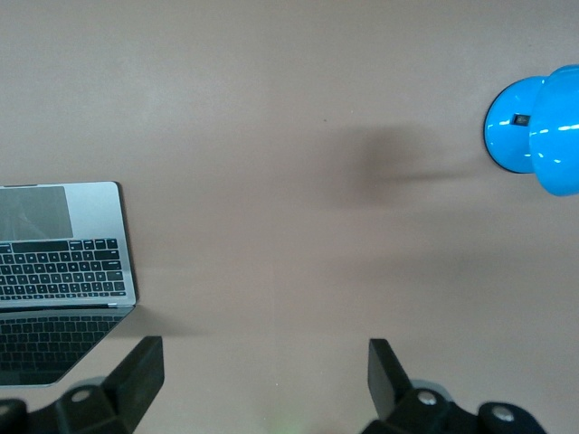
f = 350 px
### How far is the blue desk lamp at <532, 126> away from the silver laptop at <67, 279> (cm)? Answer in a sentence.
I'd say 67.3 cm.

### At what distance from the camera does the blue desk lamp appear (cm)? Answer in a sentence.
It's 30.4 cm away.

